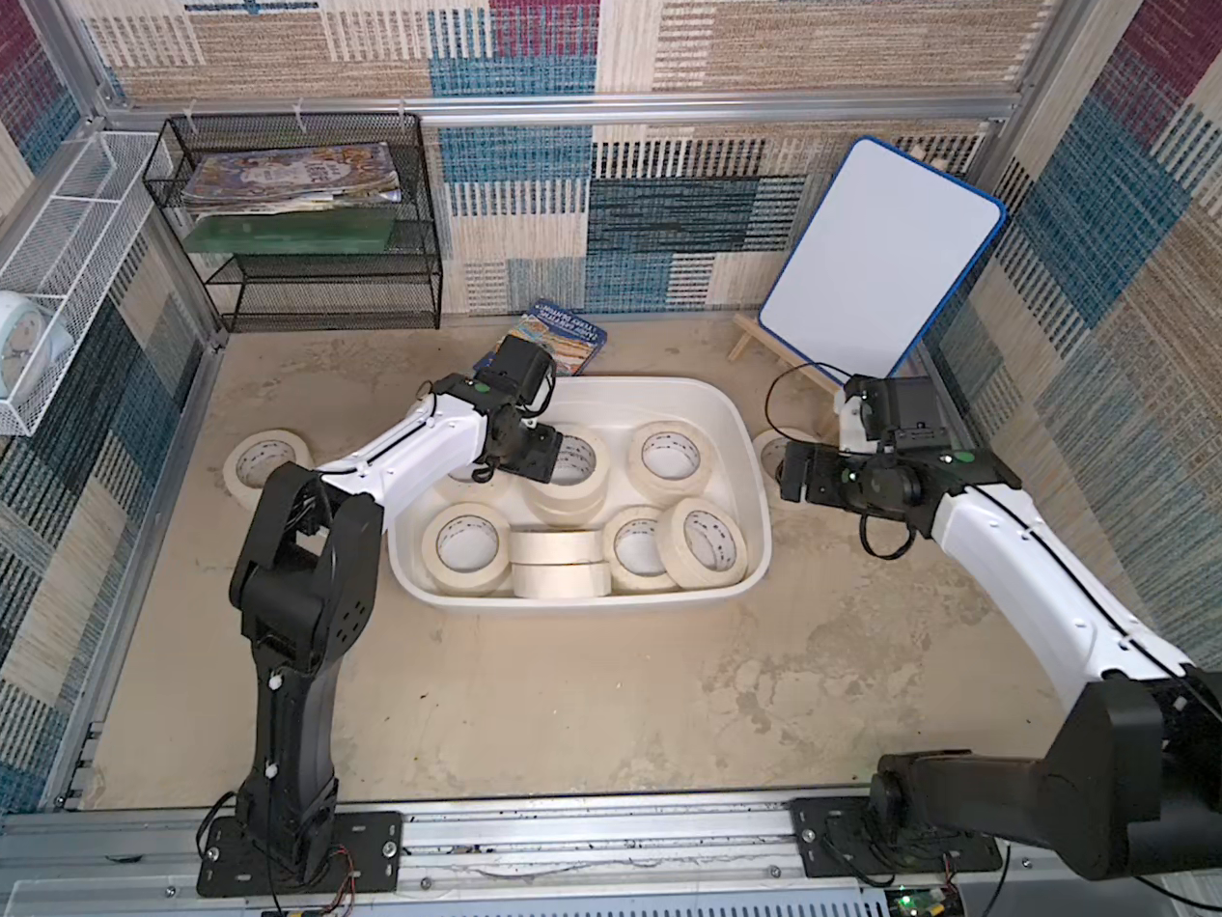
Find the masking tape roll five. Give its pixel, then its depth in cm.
(466, 546), 97.3 cm
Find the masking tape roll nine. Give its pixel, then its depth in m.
(633, 561), 0.943 m
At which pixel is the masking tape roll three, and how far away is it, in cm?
(669, 460), 105.0 cm
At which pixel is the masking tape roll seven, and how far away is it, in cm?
(555, 545), 87.1 cm
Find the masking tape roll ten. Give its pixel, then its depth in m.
(701, 543), 0.959 m
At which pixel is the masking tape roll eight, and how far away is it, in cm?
(528, 578), 85.2 cm
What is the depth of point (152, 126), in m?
0.937
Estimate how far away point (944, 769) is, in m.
0.611
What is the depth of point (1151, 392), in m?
0.796
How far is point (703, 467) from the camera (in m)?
1.010
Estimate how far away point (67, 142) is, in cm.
90.1
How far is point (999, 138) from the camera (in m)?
1.000
